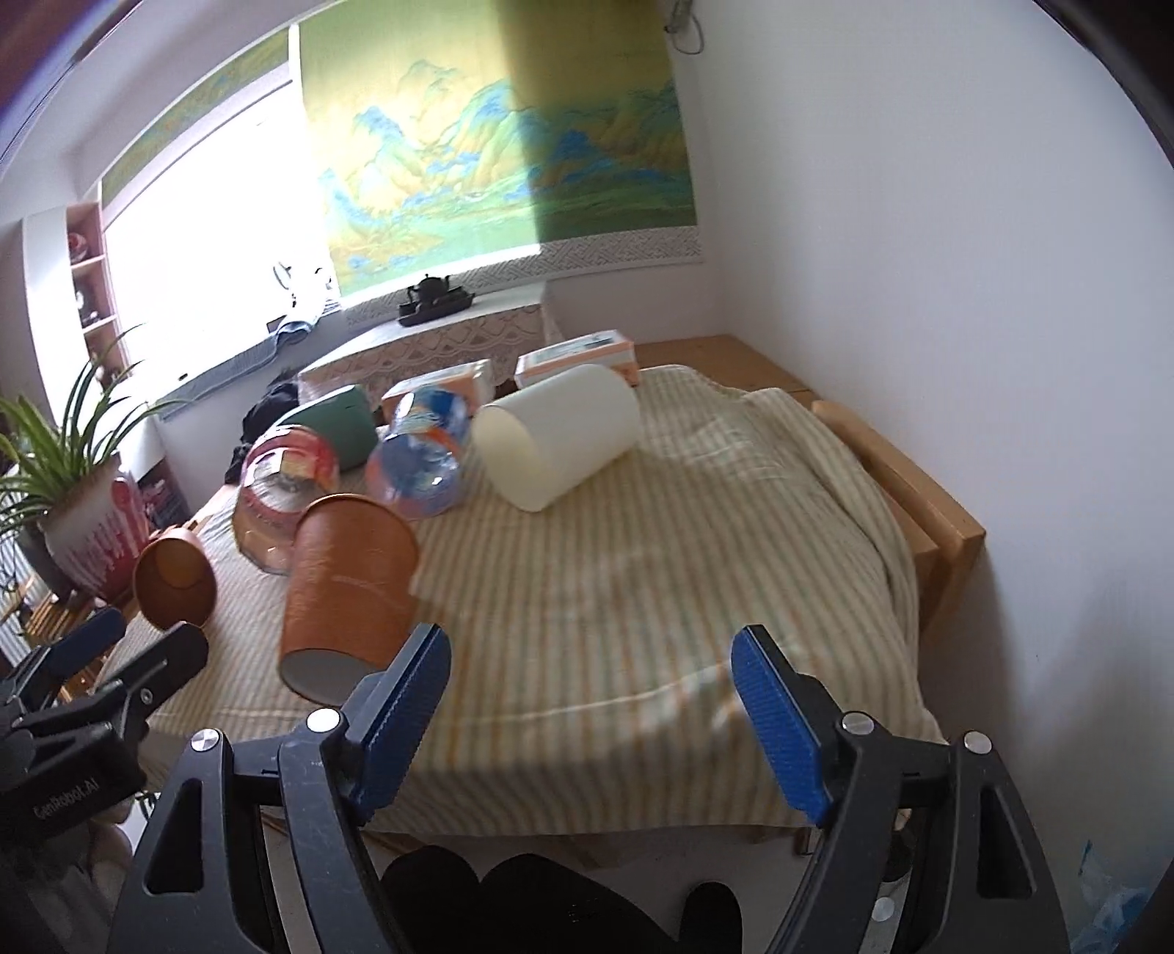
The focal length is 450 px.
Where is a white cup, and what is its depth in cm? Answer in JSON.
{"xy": [548, 435], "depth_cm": 25.4}
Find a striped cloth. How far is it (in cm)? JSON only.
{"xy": [588, 710], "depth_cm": 16.6}
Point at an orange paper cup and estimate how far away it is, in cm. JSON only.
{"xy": [348, 601], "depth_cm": 16.5}
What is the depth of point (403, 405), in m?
0.338
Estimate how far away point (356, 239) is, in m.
1.400
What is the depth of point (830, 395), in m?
1.064
